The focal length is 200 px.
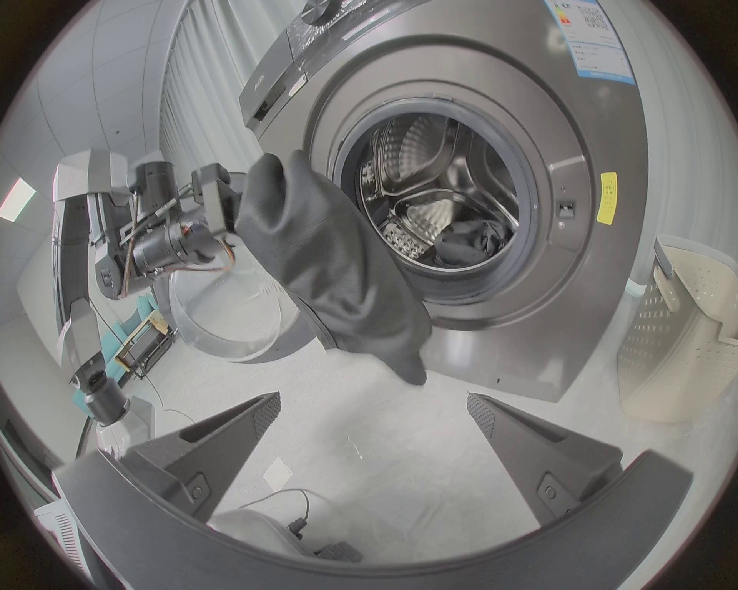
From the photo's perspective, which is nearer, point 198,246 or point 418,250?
point 198,246

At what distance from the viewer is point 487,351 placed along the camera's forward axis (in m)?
0.365

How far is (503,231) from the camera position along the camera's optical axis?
0.423 metres

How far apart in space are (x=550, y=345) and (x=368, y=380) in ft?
1.725

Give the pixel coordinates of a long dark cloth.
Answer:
(329, 261)

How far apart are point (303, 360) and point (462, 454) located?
0.689 metres

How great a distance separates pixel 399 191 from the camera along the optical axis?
574 millimetres

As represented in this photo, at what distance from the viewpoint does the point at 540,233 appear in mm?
188

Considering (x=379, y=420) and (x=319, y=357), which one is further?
(x=319, y=357)

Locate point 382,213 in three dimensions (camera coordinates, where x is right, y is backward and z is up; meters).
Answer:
(0.041, -0.592, 0.250)

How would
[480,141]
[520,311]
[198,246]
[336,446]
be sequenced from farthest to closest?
[336,446] → [480,141] → [520,311] → [198,246]

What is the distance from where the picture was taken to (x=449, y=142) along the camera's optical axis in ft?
1.278

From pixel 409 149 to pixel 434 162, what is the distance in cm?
9.0

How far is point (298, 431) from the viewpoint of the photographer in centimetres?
55.6

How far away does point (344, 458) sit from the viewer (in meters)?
0.449

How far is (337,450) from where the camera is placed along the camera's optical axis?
0.473 m

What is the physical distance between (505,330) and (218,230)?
416 mm

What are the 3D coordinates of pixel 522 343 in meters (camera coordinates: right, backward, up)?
(0.274, -0.299, -0.088)
